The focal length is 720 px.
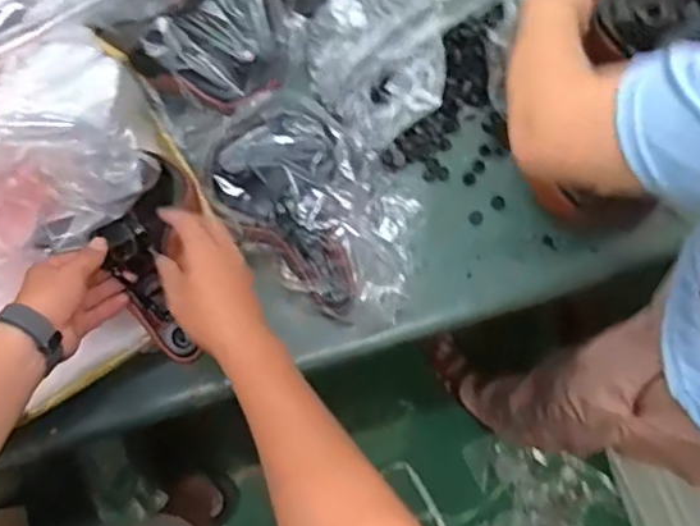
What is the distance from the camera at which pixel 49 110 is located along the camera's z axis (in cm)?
59.9

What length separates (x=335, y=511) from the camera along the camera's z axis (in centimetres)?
47.1

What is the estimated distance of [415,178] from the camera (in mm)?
920

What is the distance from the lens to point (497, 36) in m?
0.93

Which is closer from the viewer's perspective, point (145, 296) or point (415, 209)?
point (145, 296)

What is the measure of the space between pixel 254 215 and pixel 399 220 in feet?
0.60

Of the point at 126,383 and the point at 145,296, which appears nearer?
the point at 145,296

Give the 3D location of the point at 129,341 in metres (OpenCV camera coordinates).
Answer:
(-0.242, 0.086, 0.769)

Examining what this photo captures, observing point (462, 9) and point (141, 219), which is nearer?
point (141, 219)

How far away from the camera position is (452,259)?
0.91 metres

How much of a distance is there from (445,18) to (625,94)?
410mm

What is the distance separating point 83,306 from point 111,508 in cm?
93.1

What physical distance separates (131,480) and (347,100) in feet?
3.20

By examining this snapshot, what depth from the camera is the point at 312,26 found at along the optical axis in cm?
92.9

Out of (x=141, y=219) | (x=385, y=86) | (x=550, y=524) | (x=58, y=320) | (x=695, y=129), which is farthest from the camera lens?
(x=550, y=524)

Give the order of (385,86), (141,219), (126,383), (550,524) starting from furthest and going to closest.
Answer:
(550,524) → (385,86) → (126,383) → (141,219)

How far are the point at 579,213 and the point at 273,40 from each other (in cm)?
42.6

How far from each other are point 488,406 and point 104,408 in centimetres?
81.9

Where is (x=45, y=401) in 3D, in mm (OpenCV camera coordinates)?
(-327, 149, 740)

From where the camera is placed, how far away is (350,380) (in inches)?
57.10

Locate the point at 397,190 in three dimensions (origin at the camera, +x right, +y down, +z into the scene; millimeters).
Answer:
(57, -90, 909)

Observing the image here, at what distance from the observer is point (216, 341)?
60.4cm

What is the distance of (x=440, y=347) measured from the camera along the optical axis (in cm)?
156.2
